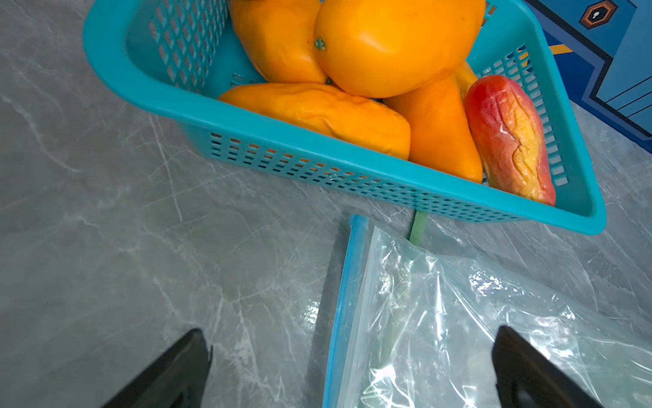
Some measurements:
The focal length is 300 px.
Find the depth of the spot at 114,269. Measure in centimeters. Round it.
The depth is 19 cm.
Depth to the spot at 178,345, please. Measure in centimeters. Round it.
Somewhere near 9 cm.
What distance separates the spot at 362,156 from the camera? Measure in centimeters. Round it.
15 cm, roughly.
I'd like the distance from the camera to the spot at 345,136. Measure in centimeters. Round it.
20 cm, roughly.
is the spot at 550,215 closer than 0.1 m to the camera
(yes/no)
No.
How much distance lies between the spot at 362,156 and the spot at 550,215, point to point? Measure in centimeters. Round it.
About 15 cm.
